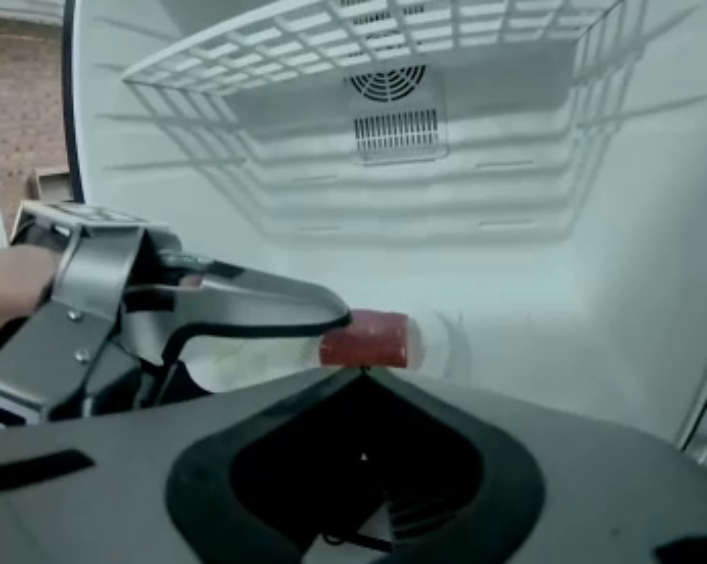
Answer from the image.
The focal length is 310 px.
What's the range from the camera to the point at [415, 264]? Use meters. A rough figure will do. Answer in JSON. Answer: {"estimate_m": 0.34}
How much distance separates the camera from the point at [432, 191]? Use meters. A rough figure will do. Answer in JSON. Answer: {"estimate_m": 0.30}
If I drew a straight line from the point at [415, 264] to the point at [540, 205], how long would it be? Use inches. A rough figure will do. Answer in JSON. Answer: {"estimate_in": 6}
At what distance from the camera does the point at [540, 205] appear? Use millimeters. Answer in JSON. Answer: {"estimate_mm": 272}
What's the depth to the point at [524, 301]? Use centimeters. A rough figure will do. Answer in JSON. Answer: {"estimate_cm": 29}
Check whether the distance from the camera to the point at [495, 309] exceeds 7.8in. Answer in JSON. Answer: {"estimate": true}
